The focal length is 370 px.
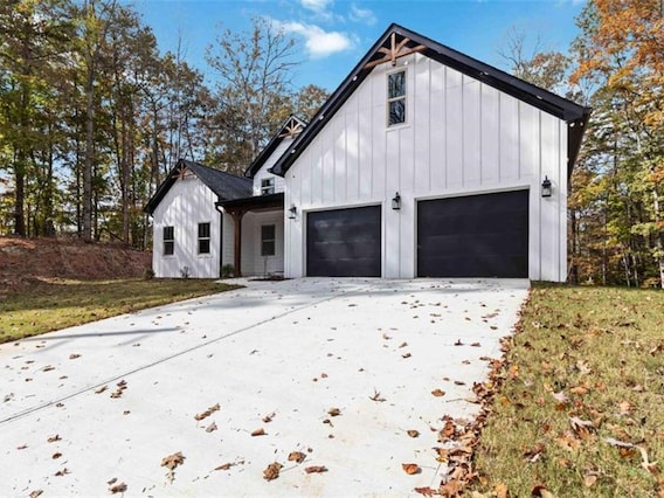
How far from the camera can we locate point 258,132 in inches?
953

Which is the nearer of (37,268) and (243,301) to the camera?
(243,301)

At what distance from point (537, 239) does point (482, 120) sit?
313 centimetres

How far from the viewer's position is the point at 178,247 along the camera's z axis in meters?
15.7

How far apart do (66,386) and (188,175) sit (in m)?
13.2

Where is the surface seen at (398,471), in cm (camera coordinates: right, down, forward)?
(36, 123, 207)

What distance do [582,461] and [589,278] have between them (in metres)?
25.7

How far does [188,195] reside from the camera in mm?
15528

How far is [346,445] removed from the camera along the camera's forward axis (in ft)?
7.66

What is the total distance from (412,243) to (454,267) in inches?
48.3

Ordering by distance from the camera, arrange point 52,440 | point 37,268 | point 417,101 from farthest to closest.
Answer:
point 37,268 > point 417,101 > point 52,440

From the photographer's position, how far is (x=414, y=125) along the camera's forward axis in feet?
33.0

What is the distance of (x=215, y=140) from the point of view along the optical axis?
26064mm

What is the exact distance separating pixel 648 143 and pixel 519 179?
12.3 meters

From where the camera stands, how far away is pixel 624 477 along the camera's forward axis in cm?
190

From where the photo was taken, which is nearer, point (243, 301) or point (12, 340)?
point (12, 340)

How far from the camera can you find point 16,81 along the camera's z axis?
666 inches

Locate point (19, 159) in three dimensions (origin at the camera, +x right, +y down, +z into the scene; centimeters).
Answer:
(-1610, -461, 1859)

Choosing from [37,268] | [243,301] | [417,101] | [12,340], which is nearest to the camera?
[12,340]

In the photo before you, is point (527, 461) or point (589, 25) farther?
point (589, 25)

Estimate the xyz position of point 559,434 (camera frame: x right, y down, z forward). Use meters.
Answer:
(1.36, 1.11, 2.29)

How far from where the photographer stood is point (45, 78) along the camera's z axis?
15.6 m

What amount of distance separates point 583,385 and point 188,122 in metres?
27.3
